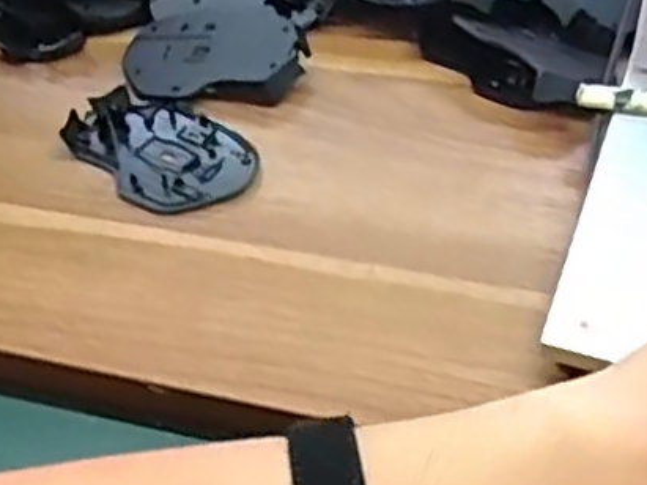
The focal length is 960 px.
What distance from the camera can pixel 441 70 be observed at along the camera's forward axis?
597 millimetres

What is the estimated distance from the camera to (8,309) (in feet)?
1.53

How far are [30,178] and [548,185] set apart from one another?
28.4 cm

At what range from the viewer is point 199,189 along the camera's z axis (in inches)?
20.54

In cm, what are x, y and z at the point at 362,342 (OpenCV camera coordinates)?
(1.8, 4.6, 44.2)

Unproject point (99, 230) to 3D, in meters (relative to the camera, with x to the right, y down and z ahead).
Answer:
(-0.118, -0.006, 0.507)

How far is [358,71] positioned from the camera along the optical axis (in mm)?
606

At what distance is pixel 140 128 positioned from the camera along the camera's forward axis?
0.56 meters

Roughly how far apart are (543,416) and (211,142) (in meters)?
0.31

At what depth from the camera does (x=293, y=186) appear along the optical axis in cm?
52.4

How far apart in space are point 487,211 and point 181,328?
17.1 cm

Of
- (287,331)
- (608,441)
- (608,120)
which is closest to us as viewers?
(608,441)

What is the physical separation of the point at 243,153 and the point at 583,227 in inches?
7.66

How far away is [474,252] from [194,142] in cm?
17.6

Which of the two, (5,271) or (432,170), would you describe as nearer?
(5,271)

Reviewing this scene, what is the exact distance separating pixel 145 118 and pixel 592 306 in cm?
28.6

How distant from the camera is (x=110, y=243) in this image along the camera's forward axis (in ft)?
1.64

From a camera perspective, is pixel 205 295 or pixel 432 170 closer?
pixel 205 295

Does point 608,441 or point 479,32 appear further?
point 479,32

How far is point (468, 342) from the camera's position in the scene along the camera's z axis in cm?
44.0

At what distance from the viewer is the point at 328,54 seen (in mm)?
617

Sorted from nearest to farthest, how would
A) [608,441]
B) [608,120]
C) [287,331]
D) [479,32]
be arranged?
[608,441]
[287,331]
[608,120]
[479,32]

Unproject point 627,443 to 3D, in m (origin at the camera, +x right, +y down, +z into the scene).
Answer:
(0.089, 0.059, 0.283)
